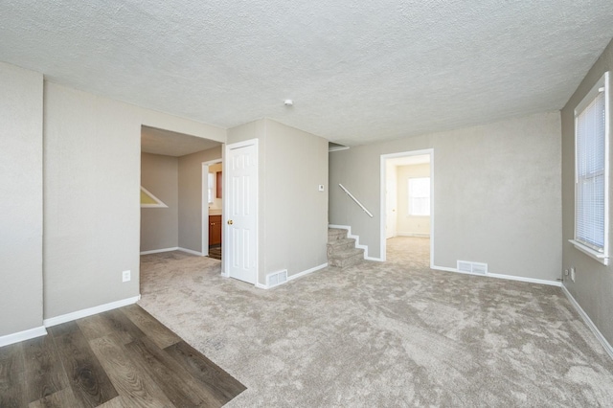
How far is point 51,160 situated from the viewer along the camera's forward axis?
2574mm

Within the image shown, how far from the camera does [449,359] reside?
1952 mm

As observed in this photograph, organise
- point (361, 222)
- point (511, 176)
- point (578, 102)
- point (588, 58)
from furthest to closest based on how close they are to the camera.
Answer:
point (361, 222) > point (511, 176) > point (578, 102) > point (588, 58)

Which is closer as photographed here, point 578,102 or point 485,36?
point 485,36

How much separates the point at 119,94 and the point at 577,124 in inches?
201

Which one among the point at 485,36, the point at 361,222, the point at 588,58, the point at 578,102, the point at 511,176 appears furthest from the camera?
the point at 361,222

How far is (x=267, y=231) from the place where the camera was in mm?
3680

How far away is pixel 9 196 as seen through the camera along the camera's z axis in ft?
7.34

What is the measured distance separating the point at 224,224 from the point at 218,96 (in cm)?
216

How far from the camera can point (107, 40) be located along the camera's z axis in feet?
6.18

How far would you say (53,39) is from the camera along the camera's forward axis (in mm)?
1891

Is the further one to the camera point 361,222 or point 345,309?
point 361,222

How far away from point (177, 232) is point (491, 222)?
673 centimetres

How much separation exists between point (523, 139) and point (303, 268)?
3.90m

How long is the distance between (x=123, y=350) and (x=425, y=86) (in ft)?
12.3

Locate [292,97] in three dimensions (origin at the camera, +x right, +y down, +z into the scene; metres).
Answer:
(-0.16, -1.23, 2.94)

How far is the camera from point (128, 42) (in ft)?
6.24

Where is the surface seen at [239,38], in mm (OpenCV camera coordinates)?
(-488, -1210, 1868)

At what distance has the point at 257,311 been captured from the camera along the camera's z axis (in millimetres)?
2838

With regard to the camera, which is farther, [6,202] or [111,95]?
[111,95]

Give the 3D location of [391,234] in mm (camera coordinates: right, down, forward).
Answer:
(2963, 1054, 8914)

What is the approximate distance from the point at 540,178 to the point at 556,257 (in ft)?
3.69

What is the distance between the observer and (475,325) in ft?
8.18
